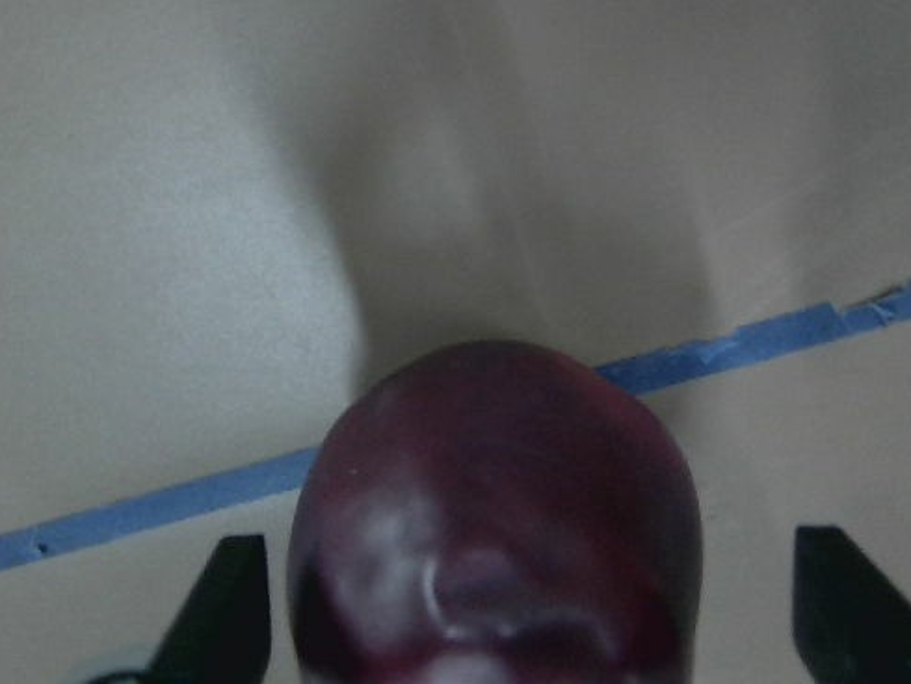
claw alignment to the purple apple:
6mm to the left, then 19mm up
